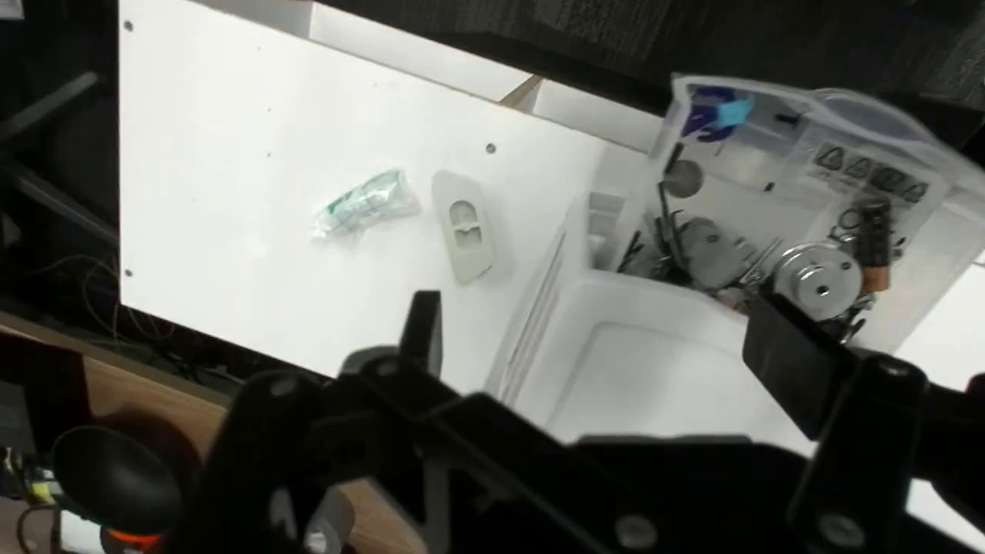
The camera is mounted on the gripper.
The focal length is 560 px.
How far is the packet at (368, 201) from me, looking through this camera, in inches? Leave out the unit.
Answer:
17.7
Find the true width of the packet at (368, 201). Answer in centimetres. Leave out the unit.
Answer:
3.7
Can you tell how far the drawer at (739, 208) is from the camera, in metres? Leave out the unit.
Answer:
0.303
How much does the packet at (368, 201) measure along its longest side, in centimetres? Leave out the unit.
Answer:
8.2
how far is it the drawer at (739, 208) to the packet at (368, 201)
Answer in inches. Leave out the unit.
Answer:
10.9
